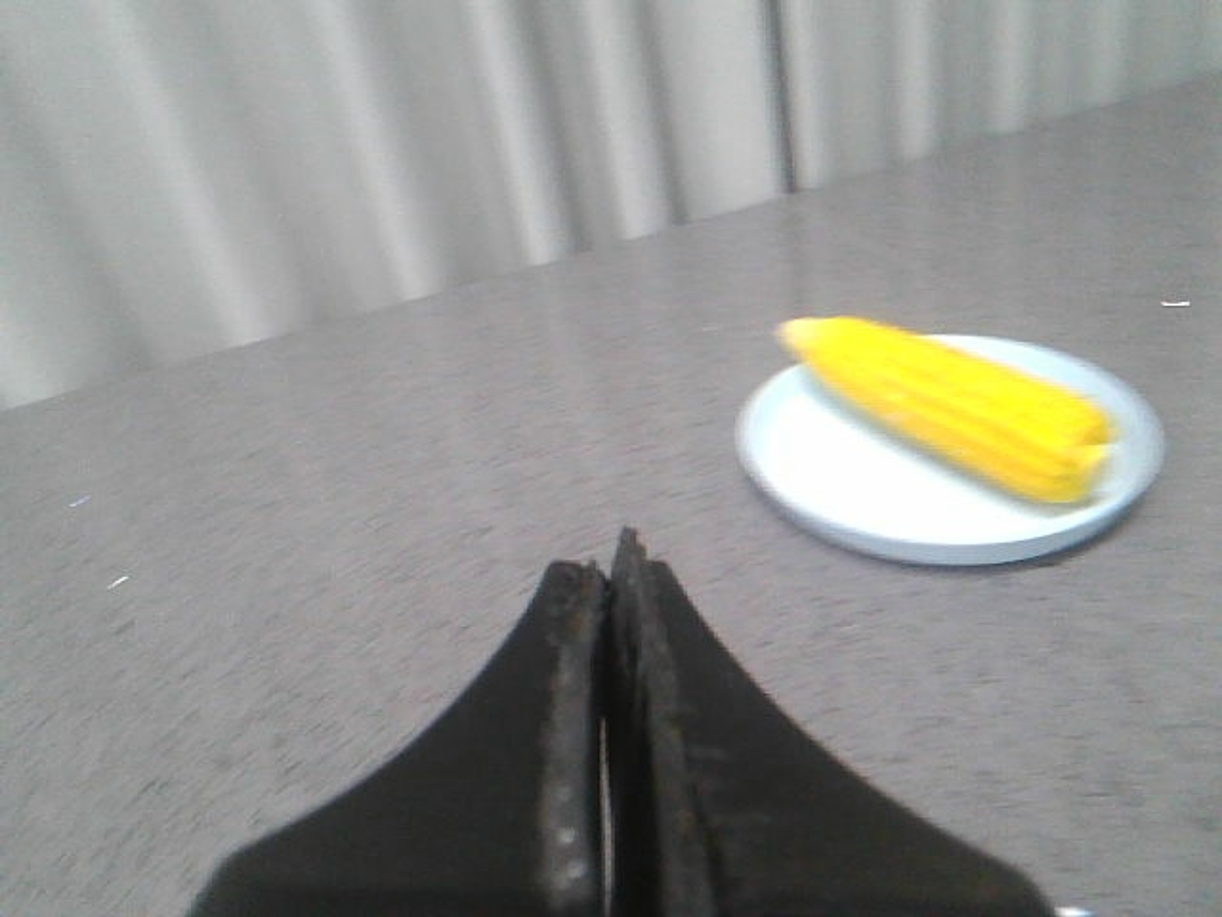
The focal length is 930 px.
> If this photo were flipped vertically, which side would the white plate near (867,491) be on, right or left? Answer in JSON.
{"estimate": "right"}
> In photo terms, if a rope tied to the white plate near (867,491) is pulled rightwards, does the white plate near (867,491) move away from the centre or toward the centre? Answer in JSON.
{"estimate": "away from the centre"}
